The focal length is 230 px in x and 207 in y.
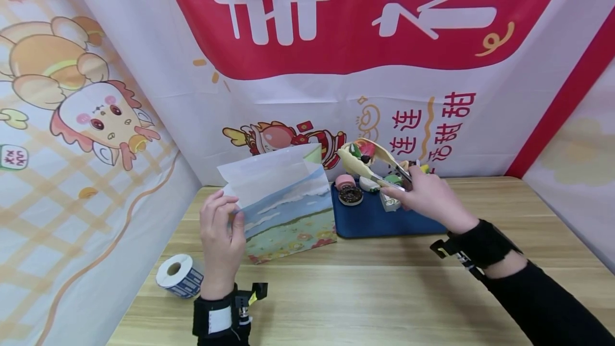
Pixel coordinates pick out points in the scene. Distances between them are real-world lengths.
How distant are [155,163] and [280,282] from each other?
1.504 ft

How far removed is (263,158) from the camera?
45.7cm

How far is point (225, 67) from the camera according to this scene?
48.7cm

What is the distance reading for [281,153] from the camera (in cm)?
46.7

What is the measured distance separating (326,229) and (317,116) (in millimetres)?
303

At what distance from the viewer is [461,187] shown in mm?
685

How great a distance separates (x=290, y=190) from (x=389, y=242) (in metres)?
0.320

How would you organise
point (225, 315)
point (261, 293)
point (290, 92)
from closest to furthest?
point (225, 315)
point (261, 293)
point (290, 92)

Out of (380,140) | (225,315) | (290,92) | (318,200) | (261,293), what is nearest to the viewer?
(225,315)

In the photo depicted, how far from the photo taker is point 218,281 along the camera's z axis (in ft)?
1.113

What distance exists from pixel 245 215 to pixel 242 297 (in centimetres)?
13.8

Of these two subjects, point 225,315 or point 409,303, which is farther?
point 409,303

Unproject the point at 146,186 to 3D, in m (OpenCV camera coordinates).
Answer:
(-0.421, 0.040, 0.588)

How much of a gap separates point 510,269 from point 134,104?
816 mm

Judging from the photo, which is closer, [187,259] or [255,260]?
[187,259]

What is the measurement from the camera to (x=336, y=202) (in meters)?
0.674

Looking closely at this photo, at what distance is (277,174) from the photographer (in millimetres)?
493

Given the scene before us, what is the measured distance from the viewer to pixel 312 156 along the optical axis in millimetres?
461

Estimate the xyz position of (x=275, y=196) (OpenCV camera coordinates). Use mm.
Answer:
(-63, 46, 397)

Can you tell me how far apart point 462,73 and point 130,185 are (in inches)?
30.99

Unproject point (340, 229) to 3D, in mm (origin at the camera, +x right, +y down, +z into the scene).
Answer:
(73, 163, 598)

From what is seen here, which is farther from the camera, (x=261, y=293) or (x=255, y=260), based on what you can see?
(x=255, y=260)

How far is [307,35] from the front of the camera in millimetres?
448
